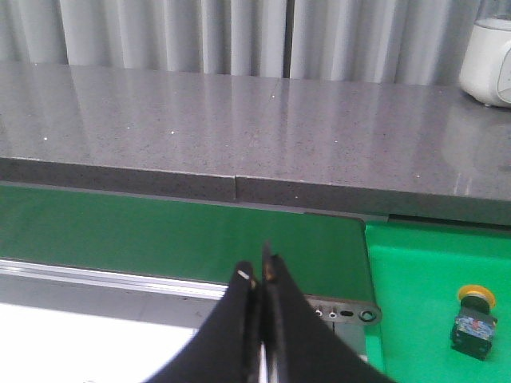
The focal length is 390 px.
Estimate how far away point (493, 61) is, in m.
0.850
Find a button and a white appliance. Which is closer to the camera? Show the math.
Button: pixel (474, 320), depth ≈ 42.2 cm
White appliance: pixel (489, 64), depth ≈ 85.9 cm
Depths: 42.2 < 85.9
Answer: button
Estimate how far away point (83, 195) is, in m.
0.558
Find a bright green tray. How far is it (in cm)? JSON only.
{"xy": [416, 304], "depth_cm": 48.7}
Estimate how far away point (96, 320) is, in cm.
45.4
